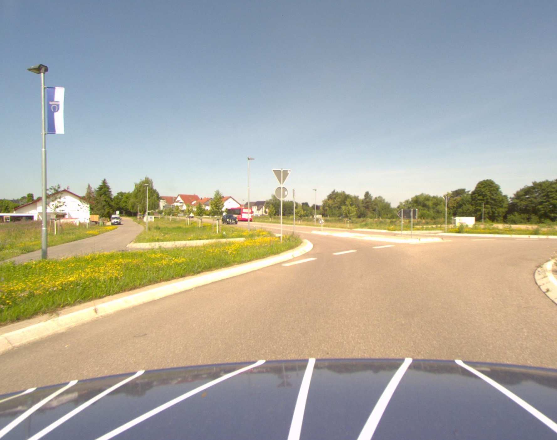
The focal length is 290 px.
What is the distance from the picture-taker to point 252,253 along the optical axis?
1004cm

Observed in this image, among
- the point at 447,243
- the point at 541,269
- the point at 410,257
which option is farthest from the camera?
the point at 447,243

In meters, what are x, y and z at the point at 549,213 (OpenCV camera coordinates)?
(68.26, -1.68, 63.75)

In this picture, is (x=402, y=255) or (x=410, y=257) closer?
(x=410, y=257)

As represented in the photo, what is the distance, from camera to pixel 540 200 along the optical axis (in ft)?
217

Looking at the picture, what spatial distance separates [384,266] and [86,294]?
23.7 ft

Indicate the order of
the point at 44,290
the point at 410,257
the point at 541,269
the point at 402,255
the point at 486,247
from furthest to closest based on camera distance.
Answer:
the point at 486,247, the point at 402,255, the point at 410,257, the point at 541,269, the point at 44,290

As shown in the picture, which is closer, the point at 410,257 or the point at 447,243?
the point at 410,257

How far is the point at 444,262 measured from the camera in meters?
8.76

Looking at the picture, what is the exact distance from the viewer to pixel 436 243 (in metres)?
14.8

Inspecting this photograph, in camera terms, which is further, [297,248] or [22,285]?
[297,248]

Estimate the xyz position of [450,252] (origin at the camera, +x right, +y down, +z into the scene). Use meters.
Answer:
(7.23, 1.34, 11.13)

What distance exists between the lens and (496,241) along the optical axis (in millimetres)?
14852

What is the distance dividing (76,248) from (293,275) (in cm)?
1594

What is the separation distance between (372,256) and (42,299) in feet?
30.1

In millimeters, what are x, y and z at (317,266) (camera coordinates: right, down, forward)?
(1321, 1481, 9087)

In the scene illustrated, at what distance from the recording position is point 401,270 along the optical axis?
7.87m

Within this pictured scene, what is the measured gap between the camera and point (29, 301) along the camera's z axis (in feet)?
16.3

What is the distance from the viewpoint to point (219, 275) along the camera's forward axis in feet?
25.4

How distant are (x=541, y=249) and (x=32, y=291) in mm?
16671

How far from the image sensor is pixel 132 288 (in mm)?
6118

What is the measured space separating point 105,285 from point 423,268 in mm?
7818

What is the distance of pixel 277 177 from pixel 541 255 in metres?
10.9
